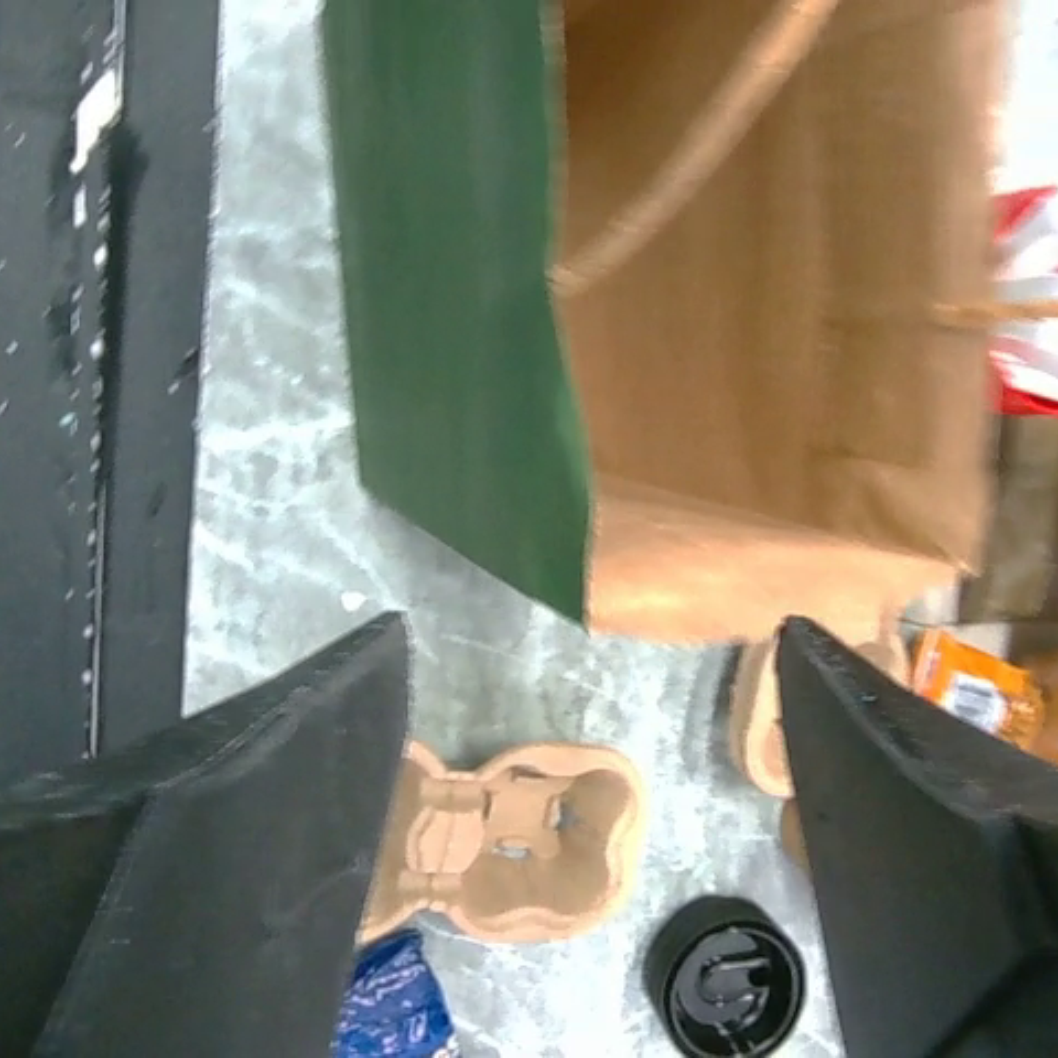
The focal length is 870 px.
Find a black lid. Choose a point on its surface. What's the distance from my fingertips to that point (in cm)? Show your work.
Where the fingertips would meet: at (592, 632), depth ~ 14.9 cm
Black lid: at (726, 981), depth ~ 52.1 cm
Ahead = object depth - fingertip depth = 52.1 - 14.9 = 37.2 cm
Right of the fingertips ~ 6.8 cm
Down from the fingertips ~ 25.9 cm
Straight-line distance = sqrt(ahead**2 + right**2 + down**2) = sqrt(37.2**2 + 6.8**2 + 25.9**2) = 45.8 cm
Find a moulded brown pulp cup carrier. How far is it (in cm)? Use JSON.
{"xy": [521, 847], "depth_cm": 48.2}
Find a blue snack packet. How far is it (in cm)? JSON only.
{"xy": [393, 1008], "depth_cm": 43.3}
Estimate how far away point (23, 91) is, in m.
0.337
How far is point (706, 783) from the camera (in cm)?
53.3
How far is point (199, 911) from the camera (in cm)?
7.6
